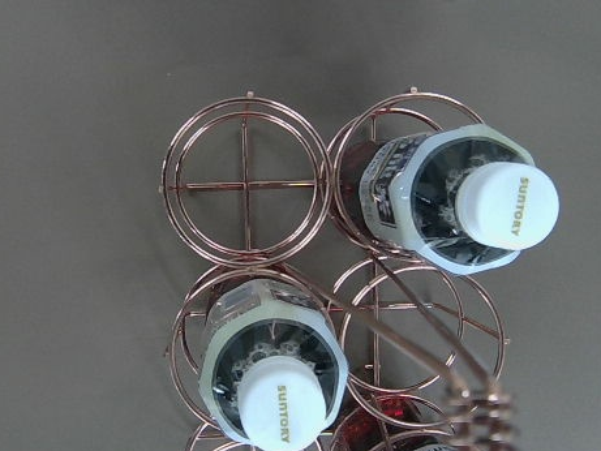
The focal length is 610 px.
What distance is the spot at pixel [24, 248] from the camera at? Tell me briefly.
409mm or so.
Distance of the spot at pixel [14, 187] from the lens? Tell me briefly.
Around 406mm.
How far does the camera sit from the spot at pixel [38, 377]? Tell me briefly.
That's 416mm.
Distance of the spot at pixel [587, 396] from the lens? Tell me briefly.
Depth: 457mm.
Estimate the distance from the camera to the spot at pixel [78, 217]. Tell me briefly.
Roughly 412mm from the viewpoint.
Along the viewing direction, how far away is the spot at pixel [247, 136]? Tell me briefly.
Roughly 420mm from the viewpoint.
